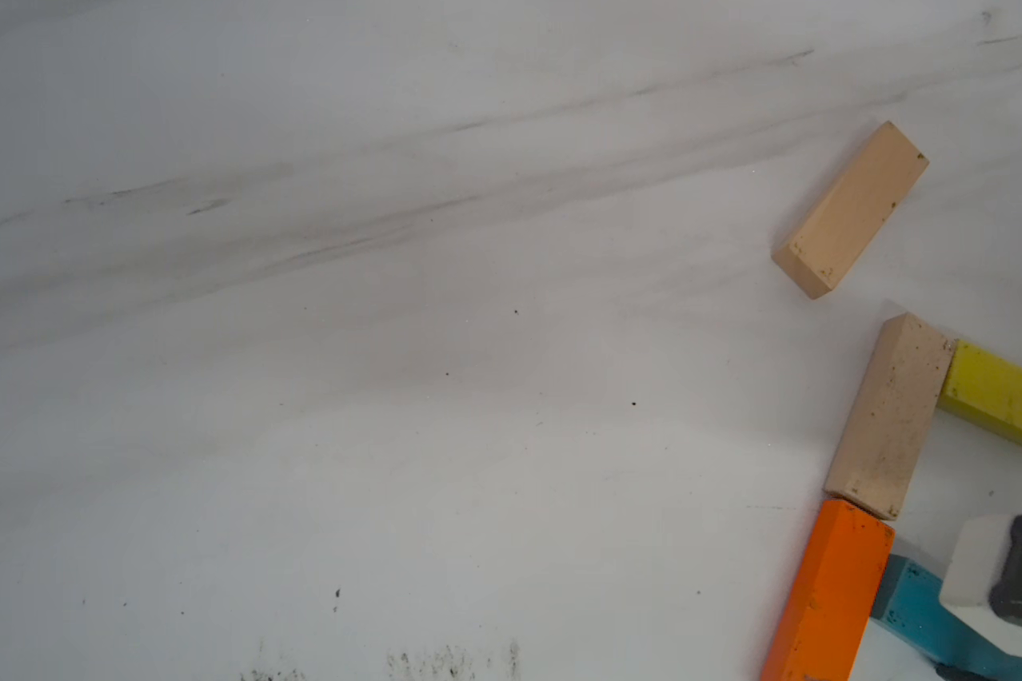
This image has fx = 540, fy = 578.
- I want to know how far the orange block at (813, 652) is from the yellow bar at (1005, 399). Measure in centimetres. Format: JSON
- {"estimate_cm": 14.8}
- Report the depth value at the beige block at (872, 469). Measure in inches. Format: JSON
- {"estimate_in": 9.4}
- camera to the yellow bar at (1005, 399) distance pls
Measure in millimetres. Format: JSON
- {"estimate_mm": 254}
